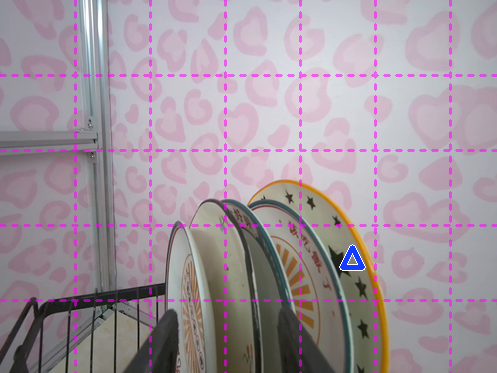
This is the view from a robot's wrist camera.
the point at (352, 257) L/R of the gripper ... Right
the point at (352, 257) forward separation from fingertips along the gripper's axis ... 62 mm
